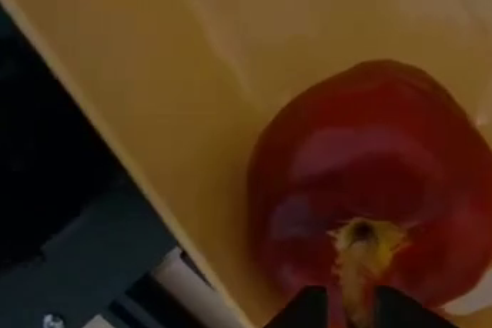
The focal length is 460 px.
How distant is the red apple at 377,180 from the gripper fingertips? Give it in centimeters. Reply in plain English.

The separation between the fingertips and the red apple at 377,180 measures 3.1 centimeters.

